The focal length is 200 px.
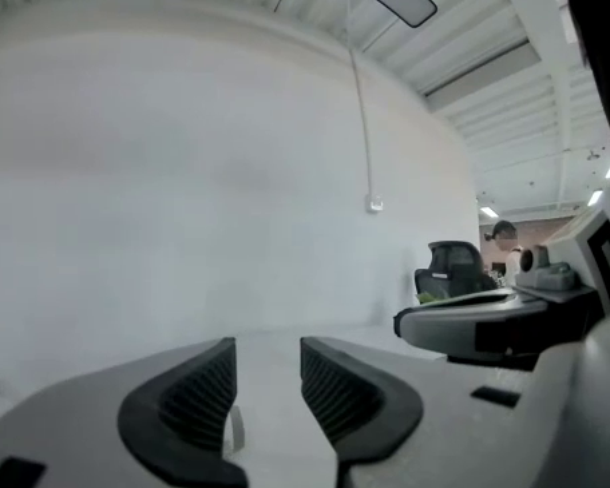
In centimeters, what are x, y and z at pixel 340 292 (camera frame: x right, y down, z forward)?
(15.2, 20.3, 85.1)

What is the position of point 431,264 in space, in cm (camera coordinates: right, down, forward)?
(65.6, 10.3, 98.8)

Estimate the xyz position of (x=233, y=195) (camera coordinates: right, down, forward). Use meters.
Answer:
(-0.246, -0.170, 0.661)

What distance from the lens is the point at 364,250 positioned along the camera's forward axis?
0.942m

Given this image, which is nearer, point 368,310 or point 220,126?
point 220,126

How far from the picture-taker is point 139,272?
0.484 m

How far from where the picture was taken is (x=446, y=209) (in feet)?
4.808

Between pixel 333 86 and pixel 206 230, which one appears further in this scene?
pixel 333 86

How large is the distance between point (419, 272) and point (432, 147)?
1.117 m

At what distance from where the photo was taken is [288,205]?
76.6 centimetres

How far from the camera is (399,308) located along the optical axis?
105.6 centimetres

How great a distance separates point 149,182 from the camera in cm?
51.9

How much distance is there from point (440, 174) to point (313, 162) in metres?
1.267

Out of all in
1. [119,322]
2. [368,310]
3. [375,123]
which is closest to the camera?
[119,322]

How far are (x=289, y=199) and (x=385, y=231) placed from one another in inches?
21.99

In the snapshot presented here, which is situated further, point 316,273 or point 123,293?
point 316,273

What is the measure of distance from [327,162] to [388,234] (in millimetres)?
489

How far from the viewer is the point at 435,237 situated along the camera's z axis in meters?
1.323

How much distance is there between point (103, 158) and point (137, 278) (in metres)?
0.432

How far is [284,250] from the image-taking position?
737 mm

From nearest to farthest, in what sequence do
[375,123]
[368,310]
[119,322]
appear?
1. [119,322]
2. [368,310]
3. [375,123]

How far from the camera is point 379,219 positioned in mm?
1018

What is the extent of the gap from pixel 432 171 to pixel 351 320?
4.255 ft
